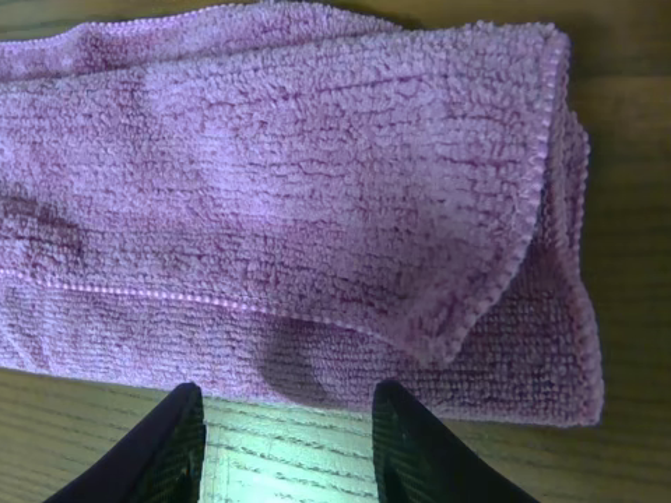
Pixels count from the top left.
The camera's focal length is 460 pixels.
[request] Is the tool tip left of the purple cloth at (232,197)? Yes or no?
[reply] no
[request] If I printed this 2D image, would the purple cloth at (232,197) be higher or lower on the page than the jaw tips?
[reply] higher
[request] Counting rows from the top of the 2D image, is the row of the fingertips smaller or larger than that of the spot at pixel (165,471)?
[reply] smaller
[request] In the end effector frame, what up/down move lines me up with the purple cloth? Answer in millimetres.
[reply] up: 35mm
